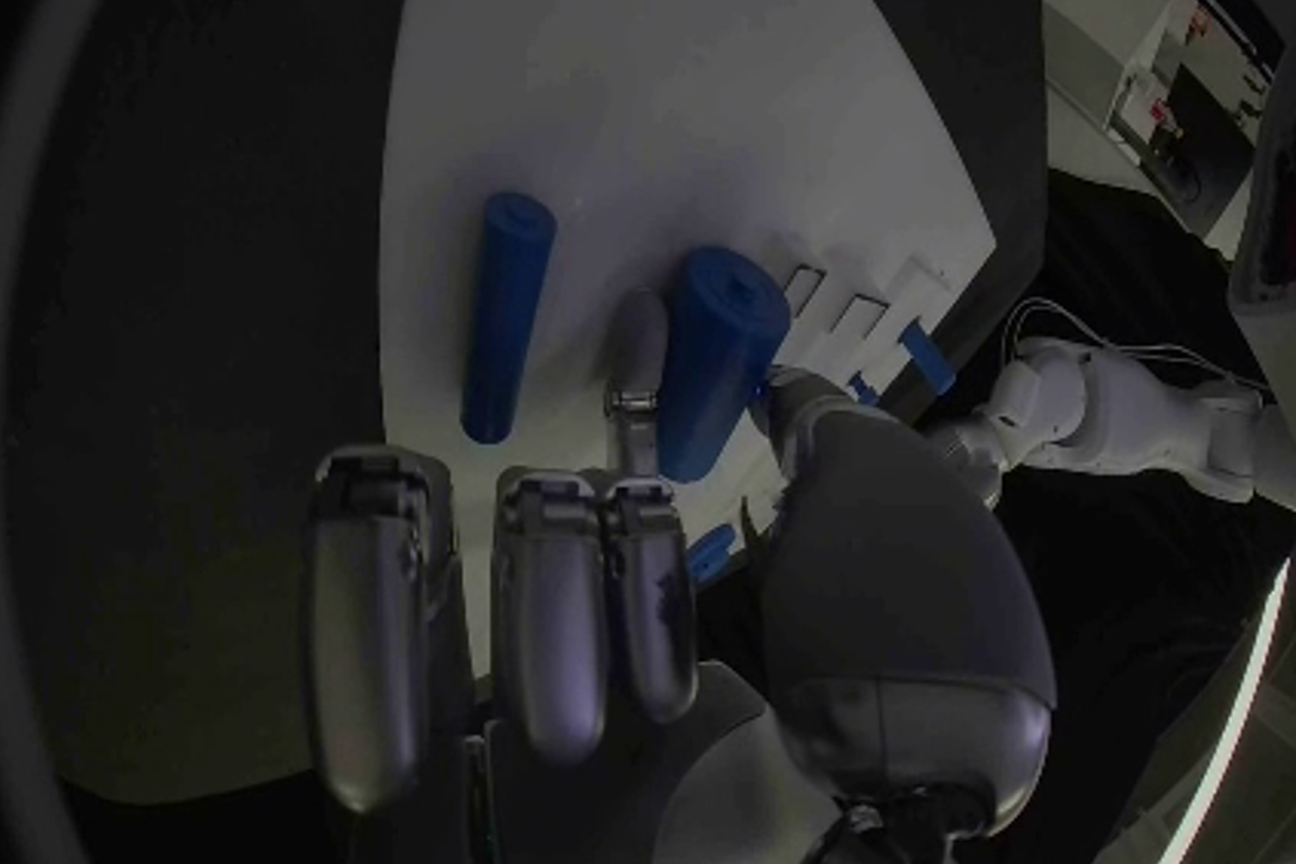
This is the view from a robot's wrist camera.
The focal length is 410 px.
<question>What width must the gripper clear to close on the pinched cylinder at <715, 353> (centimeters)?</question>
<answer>2.7</answer>
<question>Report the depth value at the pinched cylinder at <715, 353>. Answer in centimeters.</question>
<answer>10.2</answer>
